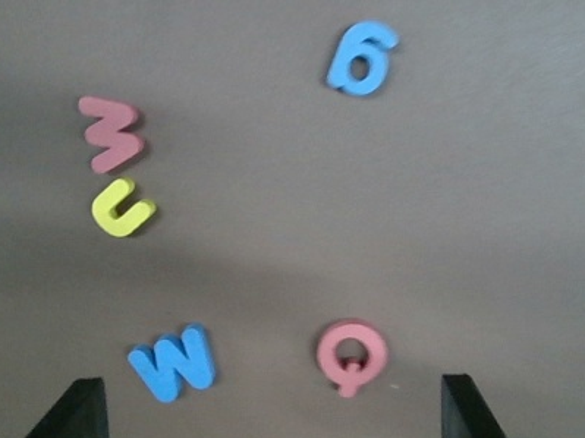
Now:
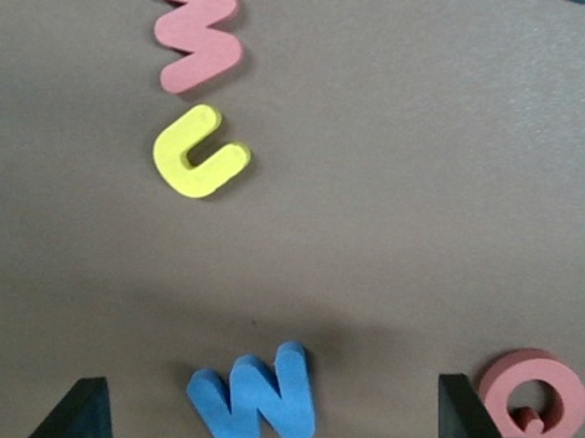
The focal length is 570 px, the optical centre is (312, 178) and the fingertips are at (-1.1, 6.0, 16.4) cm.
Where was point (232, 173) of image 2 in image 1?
[143, 219]
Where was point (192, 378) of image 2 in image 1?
[131, 350]
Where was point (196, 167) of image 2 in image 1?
[120, 217]
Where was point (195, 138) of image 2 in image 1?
[118, 199]
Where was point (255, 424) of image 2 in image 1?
[174, 378]
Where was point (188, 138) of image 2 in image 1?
[113, 199]
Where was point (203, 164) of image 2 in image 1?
[124, 215]
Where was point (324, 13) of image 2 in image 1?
[194, 114]
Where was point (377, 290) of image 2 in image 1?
[245, 286]
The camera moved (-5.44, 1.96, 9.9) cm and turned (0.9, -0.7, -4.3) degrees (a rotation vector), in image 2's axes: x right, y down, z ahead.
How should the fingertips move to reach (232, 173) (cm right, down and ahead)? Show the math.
Same point in image 1: (143, 219)
Lens distortion: small
Corrected for the turn = (143, 219) rotated by (-0.9, 0.7, 4.3) degrees = (147, 215)
Shift in x = 147 − 232 = -85 px
Pixels from centre = 147 − 312 = -165 px
Depth = (focal length × move right − pixels from centre × move ahead) / shift = (570 × (-5.44) − (-165) × 9.9) / (-85) = (-3100.8 − (-1633.5)) / (-85) = -1467.3 / (-85) = 17.3 cm
Right of the camera = (x − centre x) × depth / focal length = (232 − 312) × 17.3 / 570 = -2.4 cm
Down from the camera = (y − centre y) × depth / focal length = (173 − 178) × 17.3 / 570 = -0.2 cm
From the fingertips = (right, down, depth) − fingertips = (-2.4, -0.2, 17.3) − (-1.1, 6.0, 16.4) = (-1.3, -6.2, 0.9) cm
Is that point where the fingertips would close? no
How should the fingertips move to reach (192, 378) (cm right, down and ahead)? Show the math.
Same point in image 1: (131, 350)
Lens distortion: small
Corrected for the turn = (131, 350) rotated by (-0.9, 0.7, 4.3) degrees = (125, 345)
Shift in x = 125 − 192 = -67 px
Pixels from centre = 125 − 312 = -187 px
Depth = (focal length × move right − pixels from centre × move ahead) / shift = (570 × (-5.44) − (-187) × 9.9) / (-67) = (-3100.8 − (-1851.3)) / (-67) = -1249.5 / (-67) = 18.6 cm
Right of the camera = (x − centre x) × depth / focal length = (192 − 312) × 18.6 / 570 = -3.9 cm
Down from the camera = (y − centre y) × depth / focal length = (378 − 178) × 18.6 / 570 = 6.5 cm
From the fingertips = (right, down, depth) − fingertips = (-3.9, 6.5, 18.6) − (-1.1, 6.0, 16.4) = (-2.8, 0.5, 2.2) cm
Is that point where the fingertips would close? no
